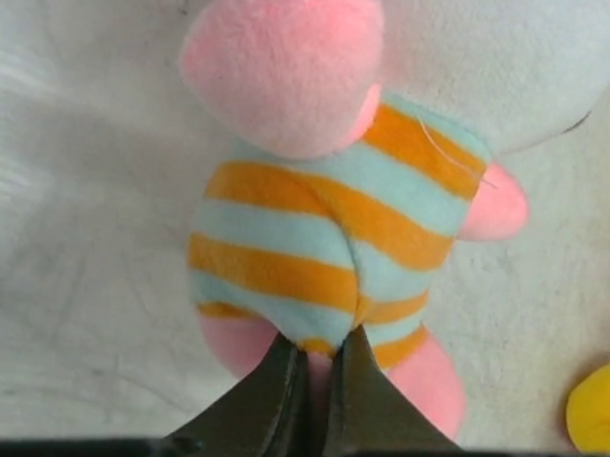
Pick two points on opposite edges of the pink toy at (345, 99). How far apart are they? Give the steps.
True span ≈ 6.9 cm
Endpoints: (181, 53), (515, 148)
Span in the image = √((515 - 181)² + (148 - 53)²) = 347 px
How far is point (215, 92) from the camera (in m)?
0.107
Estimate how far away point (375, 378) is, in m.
0.101
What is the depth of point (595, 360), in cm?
45.0
